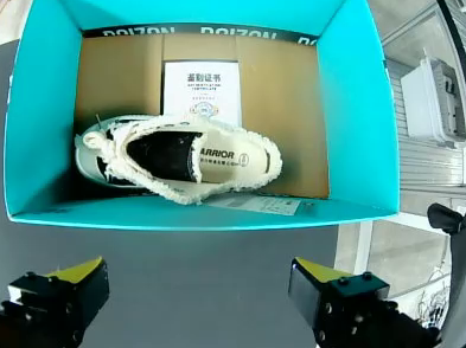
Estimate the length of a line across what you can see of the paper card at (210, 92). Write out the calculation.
Actual size ≈ 11.2 cm
Opposite edges: (163, 92), (240, 92)
Apparent size = 240 − 163 = 77 px
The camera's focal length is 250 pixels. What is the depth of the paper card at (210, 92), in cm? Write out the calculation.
Depth = focal length × actual size / apparent size = 250 × 11.2 / 77 = 36.4 cm
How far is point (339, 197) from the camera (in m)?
0.31
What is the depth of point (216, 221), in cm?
20.2
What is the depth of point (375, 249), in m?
1.17
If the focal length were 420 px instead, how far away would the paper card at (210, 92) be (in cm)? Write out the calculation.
Depth = focal length × actual size / apparent size = 420 × 11.2 / 77 = 61.1 cm
